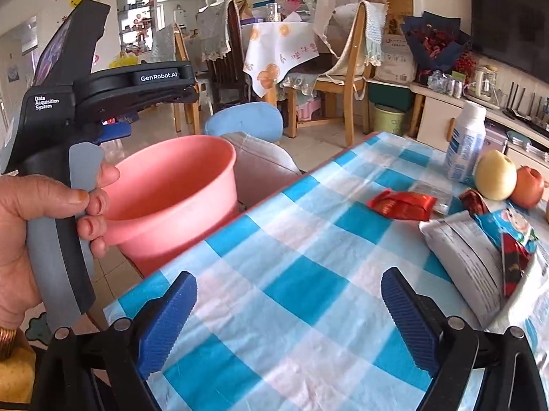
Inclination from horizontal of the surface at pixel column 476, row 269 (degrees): 5 deg
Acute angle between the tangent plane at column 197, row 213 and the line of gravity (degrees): 5 deg
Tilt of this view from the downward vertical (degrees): 52 deg
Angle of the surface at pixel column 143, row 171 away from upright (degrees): 18 deg
